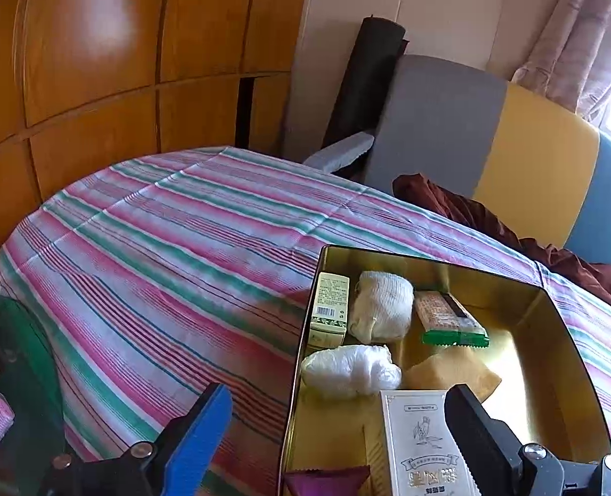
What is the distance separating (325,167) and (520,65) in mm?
938

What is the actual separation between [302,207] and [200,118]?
0.663 meters

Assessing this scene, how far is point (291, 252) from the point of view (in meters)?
0.377

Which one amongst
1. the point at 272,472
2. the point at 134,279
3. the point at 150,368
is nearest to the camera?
the point at 272,472

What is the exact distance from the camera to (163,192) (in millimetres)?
500

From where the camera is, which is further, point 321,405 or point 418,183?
point 418,183

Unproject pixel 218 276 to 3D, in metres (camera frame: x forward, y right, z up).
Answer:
(0.334, -0.097, -0.029)

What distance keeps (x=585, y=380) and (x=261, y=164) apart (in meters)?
0.636

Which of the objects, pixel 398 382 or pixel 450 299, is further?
pixel 450 299

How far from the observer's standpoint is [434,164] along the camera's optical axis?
937 mm

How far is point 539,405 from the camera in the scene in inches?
8.35

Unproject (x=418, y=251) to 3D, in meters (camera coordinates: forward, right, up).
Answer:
(0.411, 0.156, -0.002)

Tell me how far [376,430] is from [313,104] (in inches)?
55.31

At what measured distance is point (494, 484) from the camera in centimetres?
5.0

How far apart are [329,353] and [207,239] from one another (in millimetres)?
241

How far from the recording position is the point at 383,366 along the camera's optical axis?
0.209m

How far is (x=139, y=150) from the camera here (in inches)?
29.25

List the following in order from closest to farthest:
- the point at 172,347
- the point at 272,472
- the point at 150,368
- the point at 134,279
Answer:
the point at 272,472, the point at 150,368, the point at 172,347, the point at 134,279

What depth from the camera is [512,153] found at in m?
0.804

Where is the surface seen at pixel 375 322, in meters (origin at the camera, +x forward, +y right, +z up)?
(0.251, 0.058, -0.062)

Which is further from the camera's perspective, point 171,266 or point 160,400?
point 171,266

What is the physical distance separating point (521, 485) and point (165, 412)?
23.1 cm

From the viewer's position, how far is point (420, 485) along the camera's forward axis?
119 millimetres
